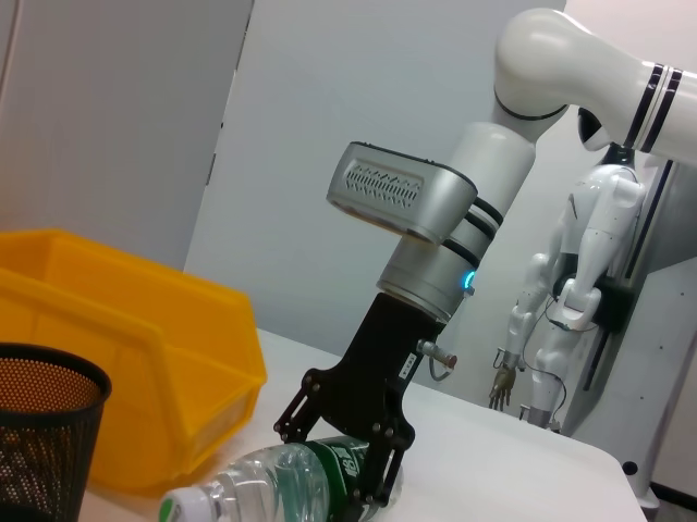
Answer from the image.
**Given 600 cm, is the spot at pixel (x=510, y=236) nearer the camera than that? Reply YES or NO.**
YES

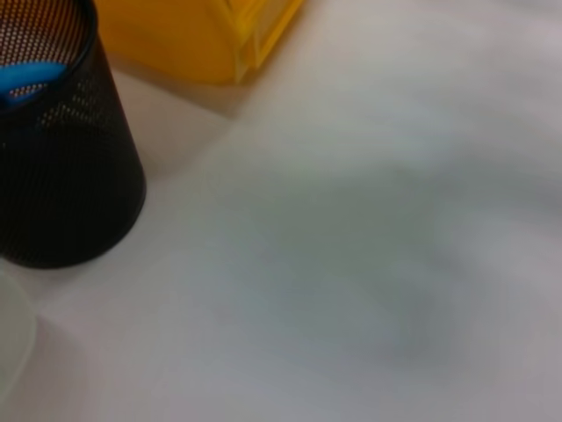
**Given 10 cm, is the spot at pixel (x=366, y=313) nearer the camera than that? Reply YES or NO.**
NO

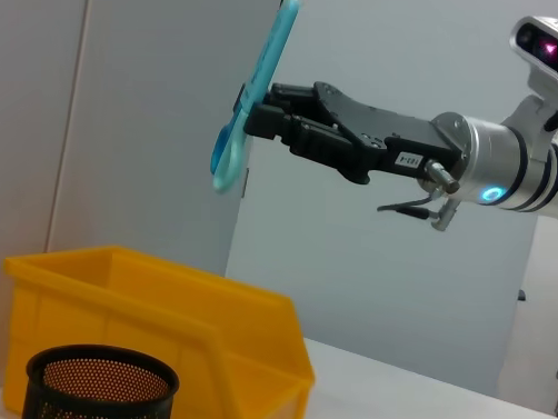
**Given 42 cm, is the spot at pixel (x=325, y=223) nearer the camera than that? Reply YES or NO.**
NO

